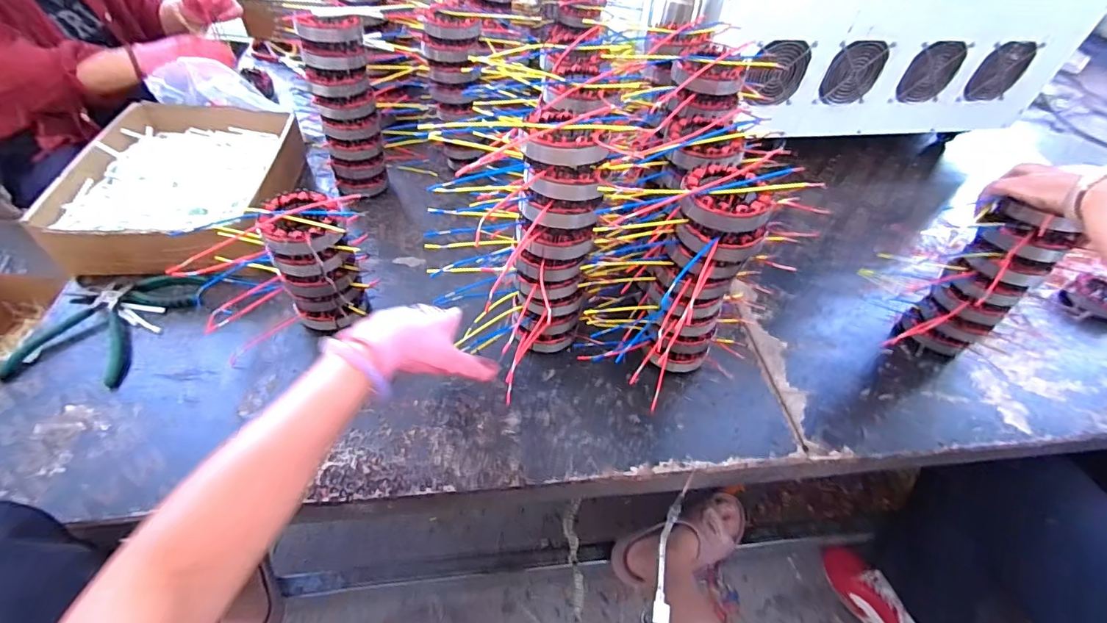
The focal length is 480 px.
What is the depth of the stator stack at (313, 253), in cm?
58.1
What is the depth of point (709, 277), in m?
0.502
